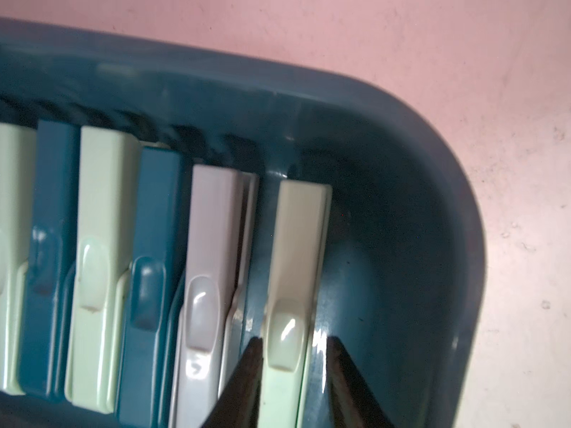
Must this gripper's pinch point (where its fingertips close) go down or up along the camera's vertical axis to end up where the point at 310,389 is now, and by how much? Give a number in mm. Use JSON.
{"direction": "down", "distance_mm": 50}

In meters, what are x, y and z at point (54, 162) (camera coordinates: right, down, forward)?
(-0.114, -0.024, 0.124)

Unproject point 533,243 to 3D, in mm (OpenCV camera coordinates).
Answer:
(132, 15, 122)

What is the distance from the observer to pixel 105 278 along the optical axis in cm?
12.4

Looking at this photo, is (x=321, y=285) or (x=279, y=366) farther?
(x=321, y=285)

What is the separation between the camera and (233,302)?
126mm

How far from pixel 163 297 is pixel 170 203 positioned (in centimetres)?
4.4

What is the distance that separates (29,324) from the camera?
0.437 feet

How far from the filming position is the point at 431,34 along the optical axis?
0.397 feet

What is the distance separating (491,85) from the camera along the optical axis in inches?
4.67

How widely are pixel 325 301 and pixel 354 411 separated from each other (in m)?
0.08

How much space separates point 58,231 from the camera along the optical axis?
12.7 centimetres

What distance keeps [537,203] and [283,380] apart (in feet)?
0.51

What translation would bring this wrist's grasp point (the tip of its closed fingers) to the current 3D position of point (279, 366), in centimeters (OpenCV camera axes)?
(-0.7, 1.7, 1.9)

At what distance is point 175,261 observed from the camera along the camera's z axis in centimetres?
12.2

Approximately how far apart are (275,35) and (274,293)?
128 millimetres

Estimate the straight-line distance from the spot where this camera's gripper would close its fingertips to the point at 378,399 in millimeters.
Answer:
58

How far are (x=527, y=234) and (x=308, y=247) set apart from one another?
11.9cm

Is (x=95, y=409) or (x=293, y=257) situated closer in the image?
(x=293, y=257)

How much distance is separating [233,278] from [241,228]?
24 mm

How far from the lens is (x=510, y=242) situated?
0.406ft

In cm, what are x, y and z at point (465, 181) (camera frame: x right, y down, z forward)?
(4.8, -0.8, 6.2)

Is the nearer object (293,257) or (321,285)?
(293,257)

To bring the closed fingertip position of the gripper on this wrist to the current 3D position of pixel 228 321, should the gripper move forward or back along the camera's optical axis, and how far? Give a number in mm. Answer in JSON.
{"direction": "forward", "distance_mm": 29}

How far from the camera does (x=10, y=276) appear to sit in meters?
0.13
